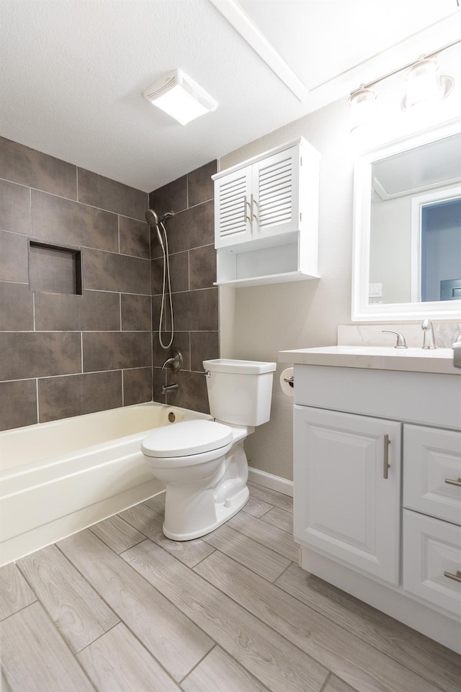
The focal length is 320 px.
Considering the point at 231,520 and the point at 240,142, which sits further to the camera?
the point at 240,142

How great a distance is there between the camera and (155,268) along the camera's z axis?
8.65ft

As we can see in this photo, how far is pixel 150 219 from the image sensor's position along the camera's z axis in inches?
94.9

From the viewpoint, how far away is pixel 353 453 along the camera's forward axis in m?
1.05

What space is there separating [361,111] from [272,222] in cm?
60

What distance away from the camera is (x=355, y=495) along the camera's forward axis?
1050 millimetres

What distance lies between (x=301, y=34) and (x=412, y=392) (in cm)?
146

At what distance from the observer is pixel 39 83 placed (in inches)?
58.9

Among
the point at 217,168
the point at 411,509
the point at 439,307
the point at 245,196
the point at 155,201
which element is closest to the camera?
the point at 411,509

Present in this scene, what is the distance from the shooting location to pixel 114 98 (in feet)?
5.25

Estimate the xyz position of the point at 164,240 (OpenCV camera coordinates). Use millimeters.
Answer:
(-522, -839, 2523)

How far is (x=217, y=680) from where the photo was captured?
89 cm

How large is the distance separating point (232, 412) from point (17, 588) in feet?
3.86

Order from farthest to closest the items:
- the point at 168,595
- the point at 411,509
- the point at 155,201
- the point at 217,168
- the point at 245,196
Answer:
the point at 155,201 > the point at 217,168 > the point at 245,196 > the point at 168,595 > the point at 411,509

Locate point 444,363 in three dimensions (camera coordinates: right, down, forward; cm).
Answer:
(58, 5, 86)

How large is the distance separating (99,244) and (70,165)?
53cm

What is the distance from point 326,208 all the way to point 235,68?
0.77m

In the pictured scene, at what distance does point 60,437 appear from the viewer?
6.94 feet

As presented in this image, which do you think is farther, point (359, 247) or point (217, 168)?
point (217, 168)

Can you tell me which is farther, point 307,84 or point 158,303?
point 158,303

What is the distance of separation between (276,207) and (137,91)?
2.87ft

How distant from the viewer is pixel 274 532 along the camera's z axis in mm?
1550

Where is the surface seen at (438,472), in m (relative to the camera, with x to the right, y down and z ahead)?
(0.59, 0.36, 0.90)
